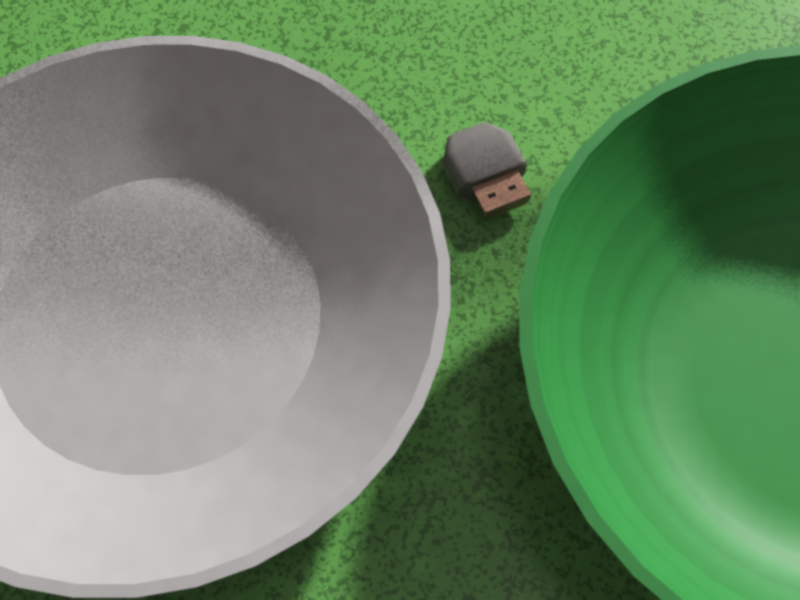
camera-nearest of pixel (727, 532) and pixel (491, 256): Pixel (727, 532).
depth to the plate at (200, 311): 299 mm.
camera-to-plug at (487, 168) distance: 311 mm.
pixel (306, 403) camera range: 285 mm.
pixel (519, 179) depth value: 312 mm.
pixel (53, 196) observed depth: 312 mm.
